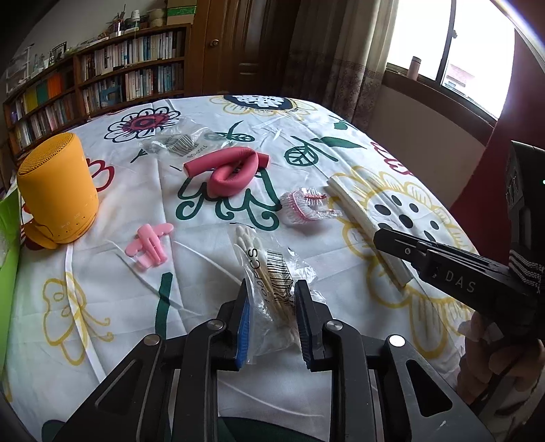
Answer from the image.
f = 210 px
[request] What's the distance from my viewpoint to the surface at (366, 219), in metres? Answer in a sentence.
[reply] The camera sees the surface at (366, 219) at a depth of 0.191 metres.
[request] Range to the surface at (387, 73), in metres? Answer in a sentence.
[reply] Looking through the camera, the surface at (387, 73) is about 0.863 metres away.
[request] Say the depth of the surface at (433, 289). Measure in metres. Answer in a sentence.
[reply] The camera is separated from the surface at (433, 289) by 0.156 metres.
